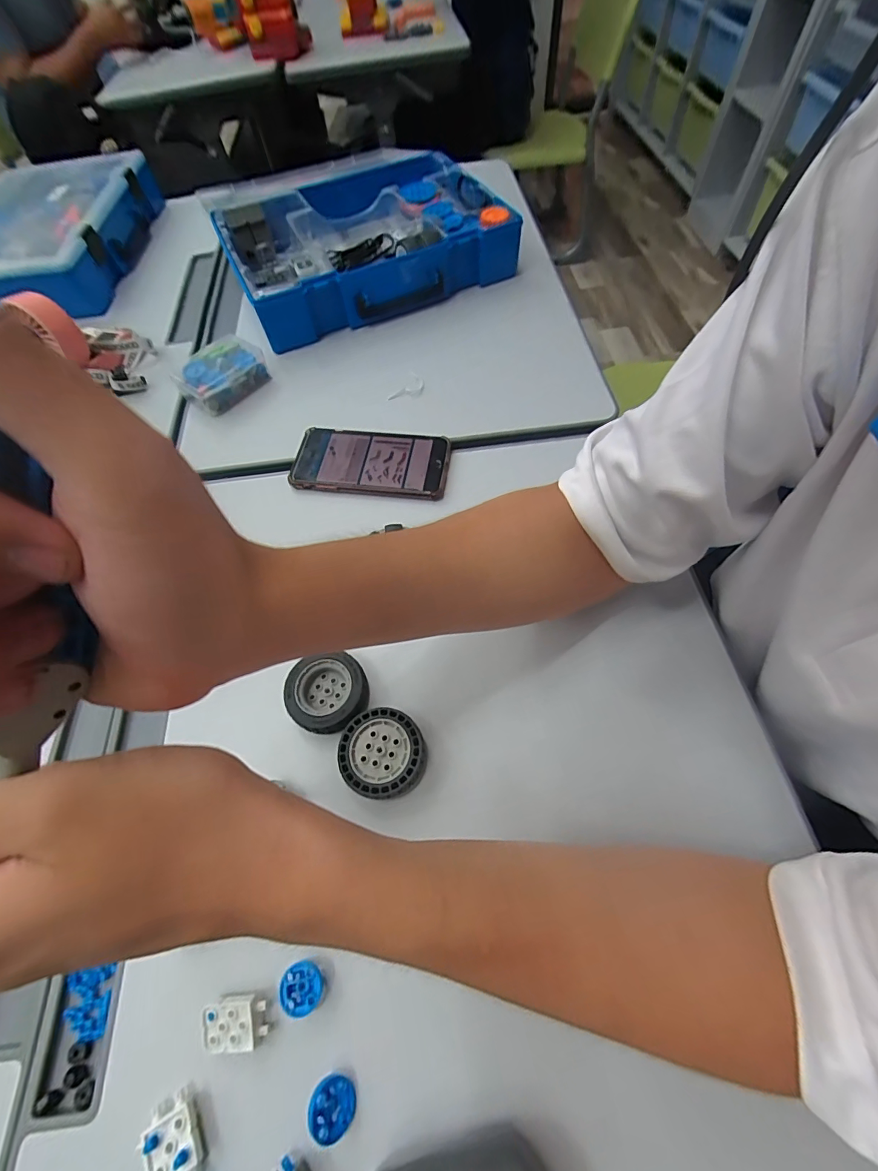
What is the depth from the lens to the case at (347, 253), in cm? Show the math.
Opposite edges: (245, 292), (513, 208)
Actual span parallel to the image plane ~ 40.8 cm
Span in the image = sqrt((513 - 245)**2 + (292 - 208)**2) = 281 px
Focal length ~ 440 px
Distance = focal length * actual span / span in the image = 440 * 40.8 / 281 = 63.9 cm
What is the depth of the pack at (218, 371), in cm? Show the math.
Opposite edges: (186, 400), (258, 348)
Actual span parallel to the image plane ~ 10.8 cm
Span in the image = sqrt((258 - 186)**2 + (400 - 348)**2) = 89 px
Distance = focal length * actual span / span in the image = 440 * 10.8 / 89 = 53.4 cm
